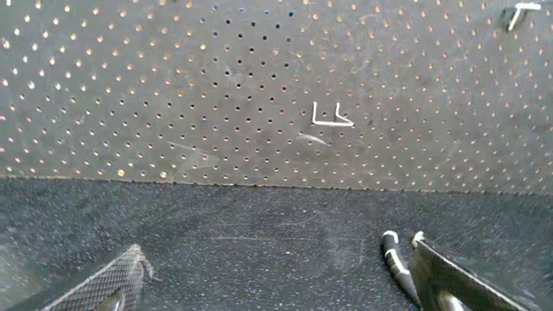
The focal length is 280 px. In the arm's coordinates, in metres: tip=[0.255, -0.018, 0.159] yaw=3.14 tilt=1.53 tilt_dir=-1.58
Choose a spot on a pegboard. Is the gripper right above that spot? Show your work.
Pegboard: at (160, 90)
Where the gripper would land: below the image
Error right in the image ≈ -0.136 m
Error up in the image ≈ 0.234 m
Image right, in the arm's axes = (cos(yaw), sin(yaw)) = (cos(3.14), sin(3.14)) = (-1.000, 0.002)
Image up, in the arm's axes = (-sin(yaw), cos(yaw)) = (-0.002, -1.000)
Move = error right * image right + error up * image up = -0.136 * (-1.000, 0.002) + 0.234 * (-0.002, -1.000) = (0.136, -0.234) m
Target = tip + move = (0.255, -0.018) + (0.136, -0.234) = (0.391, -0.252) m
Length of the move = sqrt(0.136^2 + (-0.234)^2) = 0.271 m
Lined up (within 0.02 m)? 0.271 >= 0.02, so no
